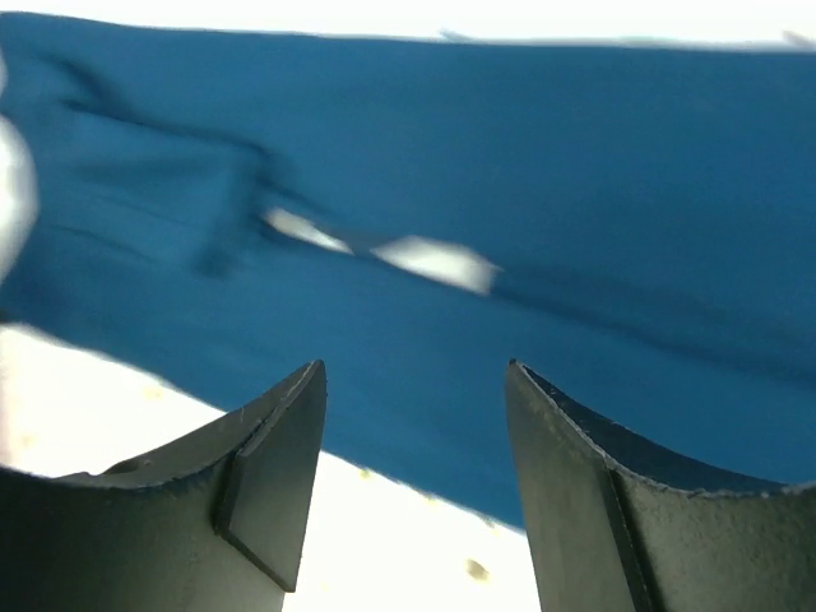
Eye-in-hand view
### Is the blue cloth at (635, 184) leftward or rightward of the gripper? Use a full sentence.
In this image, the blue cloth sits on the gripper's right.

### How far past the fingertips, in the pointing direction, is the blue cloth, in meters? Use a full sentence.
The forward offset of the blue cloth from the gripper's fingertips along the gripper's pointing direction is 0.07 metres.

